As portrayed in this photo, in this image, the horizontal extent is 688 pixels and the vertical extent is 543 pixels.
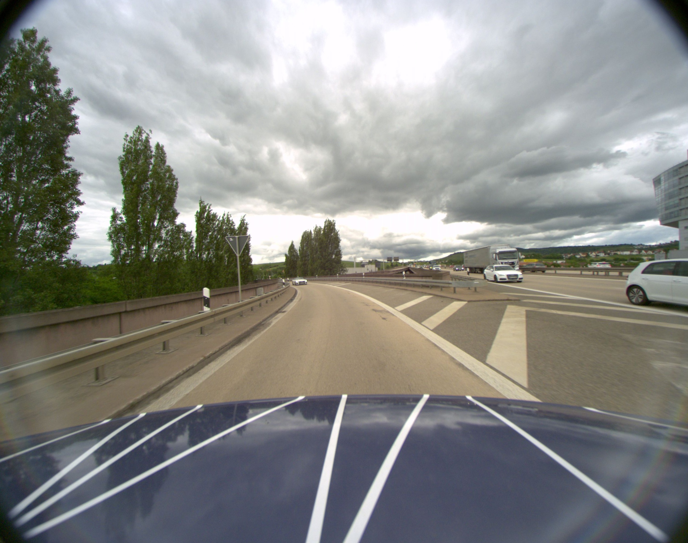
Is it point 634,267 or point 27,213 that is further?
point 27,213

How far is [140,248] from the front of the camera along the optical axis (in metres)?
20.4

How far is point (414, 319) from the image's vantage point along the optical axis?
8502 millimetres

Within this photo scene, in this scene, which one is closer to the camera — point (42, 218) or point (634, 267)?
point (634, 267)

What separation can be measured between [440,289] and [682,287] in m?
7.92

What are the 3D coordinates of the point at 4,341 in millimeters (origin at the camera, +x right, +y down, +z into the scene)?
(-4435, 877, 3139)

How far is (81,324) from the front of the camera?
161 inches

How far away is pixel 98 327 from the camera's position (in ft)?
14.7

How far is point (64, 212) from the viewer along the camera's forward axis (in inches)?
458

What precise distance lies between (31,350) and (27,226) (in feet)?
41.5

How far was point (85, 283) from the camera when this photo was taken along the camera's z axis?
1304 centimetres

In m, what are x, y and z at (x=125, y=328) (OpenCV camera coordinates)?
(-4.59, 1.13, 5.04)

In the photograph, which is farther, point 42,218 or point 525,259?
point 525,259

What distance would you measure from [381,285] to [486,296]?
45.4 feet

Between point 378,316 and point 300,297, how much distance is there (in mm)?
9472

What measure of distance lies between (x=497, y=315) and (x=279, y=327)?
7.40 metres

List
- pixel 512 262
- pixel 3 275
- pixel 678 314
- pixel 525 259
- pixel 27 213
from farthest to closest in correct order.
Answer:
pixel 525 259
pixel 512 262
pixel 27 213
pixel 3 275
pixel 678 314

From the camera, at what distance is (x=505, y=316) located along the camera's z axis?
8017 millimetres

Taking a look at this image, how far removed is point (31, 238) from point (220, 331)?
11.3m

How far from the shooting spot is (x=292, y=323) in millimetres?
8356

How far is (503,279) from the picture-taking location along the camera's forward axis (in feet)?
63.7

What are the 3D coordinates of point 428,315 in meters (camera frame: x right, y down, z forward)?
(3.09, 1.54, 9.02)

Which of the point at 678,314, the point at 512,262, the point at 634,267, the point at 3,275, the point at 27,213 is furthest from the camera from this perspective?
the point at 512,262
